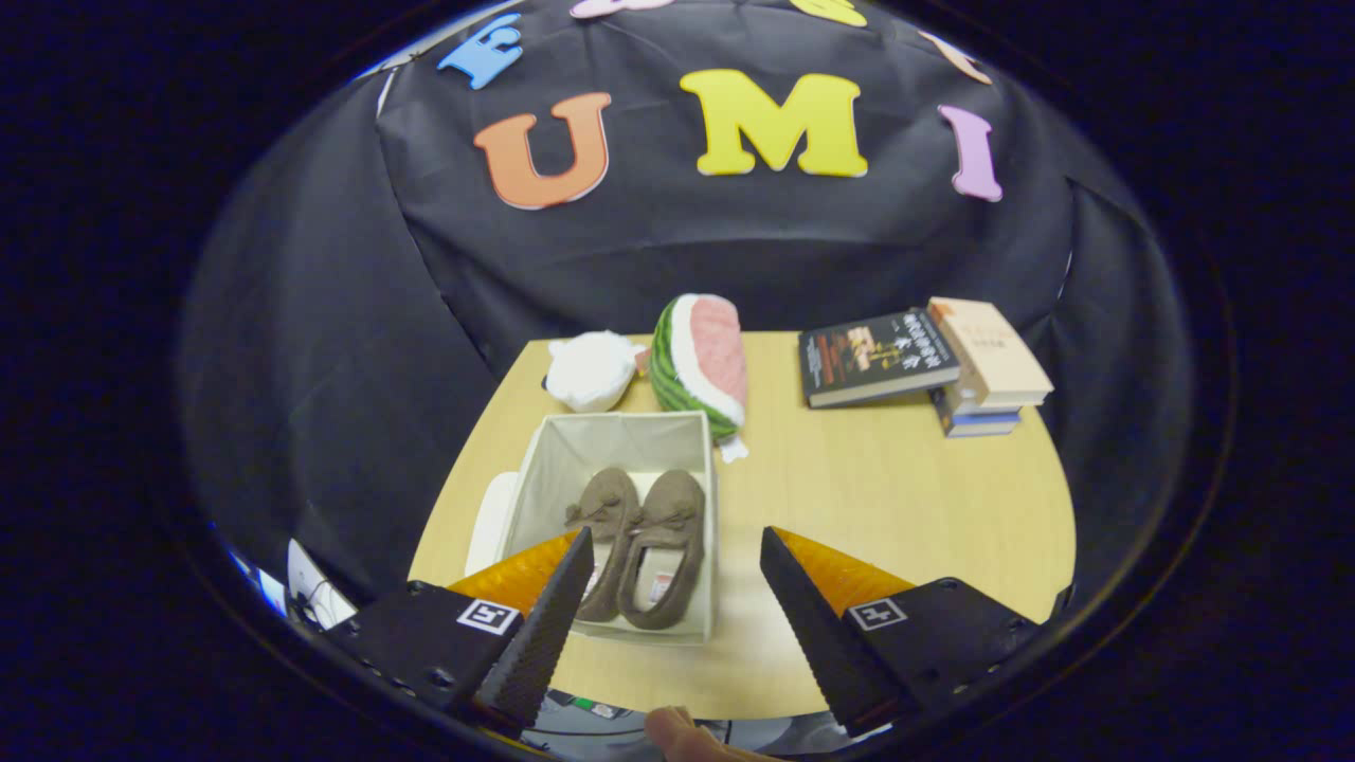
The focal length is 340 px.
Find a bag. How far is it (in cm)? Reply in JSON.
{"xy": [589, 372], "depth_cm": 53.3}
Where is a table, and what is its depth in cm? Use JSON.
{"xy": [899, 499], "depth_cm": 38.8}
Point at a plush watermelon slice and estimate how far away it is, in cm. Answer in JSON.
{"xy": [699, 365], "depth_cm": 46.7}
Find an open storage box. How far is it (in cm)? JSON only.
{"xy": [619, 435], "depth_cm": 37.9}
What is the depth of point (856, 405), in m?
0.54
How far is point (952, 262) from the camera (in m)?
0.60
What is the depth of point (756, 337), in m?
0.72
